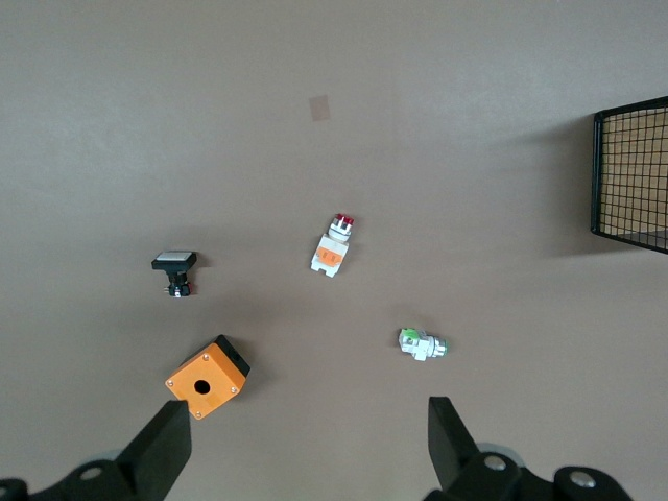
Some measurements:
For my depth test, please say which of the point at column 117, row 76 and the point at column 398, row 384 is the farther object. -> My answer is the point at column 398, row 384.
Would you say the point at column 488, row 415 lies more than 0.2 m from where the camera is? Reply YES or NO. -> YES.
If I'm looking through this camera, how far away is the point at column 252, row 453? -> 0.637 m or so.
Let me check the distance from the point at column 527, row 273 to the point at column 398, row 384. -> My estimate is 0.245 m.
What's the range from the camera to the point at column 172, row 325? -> Close to 0.591 m.
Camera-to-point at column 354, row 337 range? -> 0.590 m or so.
